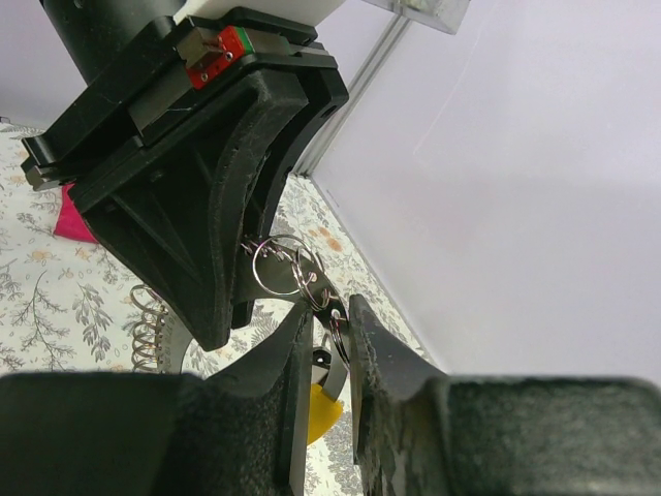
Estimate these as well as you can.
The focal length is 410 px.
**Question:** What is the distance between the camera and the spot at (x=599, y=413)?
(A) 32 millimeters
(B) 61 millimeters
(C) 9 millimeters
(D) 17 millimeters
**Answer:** A

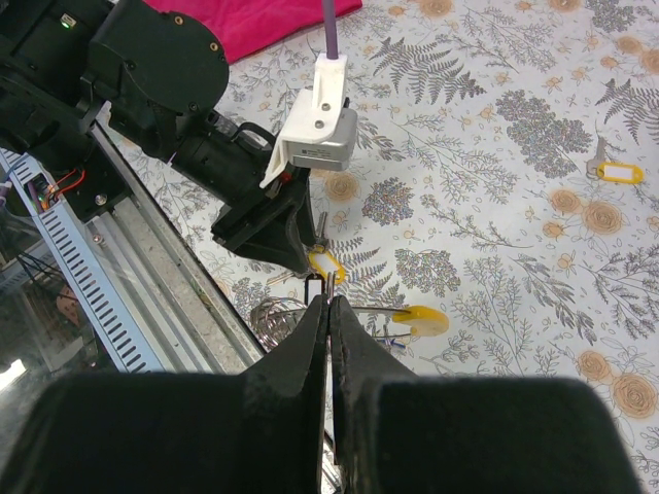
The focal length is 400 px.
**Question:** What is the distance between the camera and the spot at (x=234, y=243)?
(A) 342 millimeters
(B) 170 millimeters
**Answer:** A

